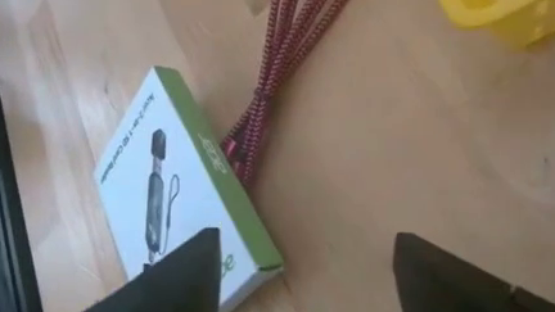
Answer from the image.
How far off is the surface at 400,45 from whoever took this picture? around 17.3 cm
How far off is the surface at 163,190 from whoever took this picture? around 19.4 cm
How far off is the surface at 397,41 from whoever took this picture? around 17.4 cm
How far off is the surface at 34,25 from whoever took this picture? around 38.5 cm
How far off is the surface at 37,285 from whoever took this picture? around 30.1 cm
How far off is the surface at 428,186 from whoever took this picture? around 15.4 cm
